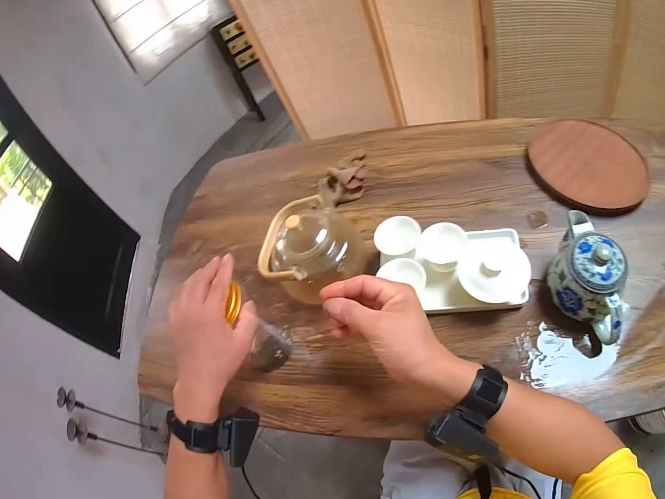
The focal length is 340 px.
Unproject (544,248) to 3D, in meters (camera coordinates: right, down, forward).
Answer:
(0.309, -0.004, 0.429)

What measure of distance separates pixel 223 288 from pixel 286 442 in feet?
3.156

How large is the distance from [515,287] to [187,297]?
398 millimetres

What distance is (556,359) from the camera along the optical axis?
0.359 meters

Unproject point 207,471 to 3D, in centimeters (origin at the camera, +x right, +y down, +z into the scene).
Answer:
(-14.9, 23.7, 29.7)

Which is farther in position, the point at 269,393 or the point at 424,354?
the point at 269,393

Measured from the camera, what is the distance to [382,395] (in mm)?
413

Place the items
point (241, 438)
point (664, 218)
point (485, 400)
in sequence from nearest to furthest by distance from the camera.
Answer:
point (485, 400) < point (241, 438) < point (664, 218)

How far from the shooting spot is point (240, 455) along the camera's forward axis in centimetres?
33.3

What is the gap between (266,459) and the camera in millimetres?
1090

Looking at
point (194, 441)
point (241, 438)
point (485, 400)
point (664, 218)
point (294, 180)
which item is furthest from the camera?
point (294, 180)

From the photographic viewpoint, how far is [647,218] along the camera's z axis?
0.382 meters

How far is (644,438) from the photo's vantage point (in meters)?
0.599

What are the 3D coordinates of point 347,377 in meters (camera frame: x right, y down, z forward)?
(0.016, 0.175, 0.443)

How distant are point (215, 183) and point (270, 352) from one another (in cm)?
47.4

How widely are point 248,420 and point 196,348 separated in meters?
0.097

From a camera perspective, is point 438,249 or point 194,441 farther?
point 438,249

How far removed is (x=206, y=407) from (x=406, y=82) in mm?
1315

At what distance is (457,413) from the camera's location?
0.879ft

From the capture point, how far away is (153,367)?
22.50 inches

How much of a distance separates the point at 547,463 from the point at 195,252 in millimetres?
695

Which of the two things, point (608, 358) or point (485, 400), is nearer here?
point (485, 400)

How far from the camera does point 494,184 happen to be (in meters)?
0.533
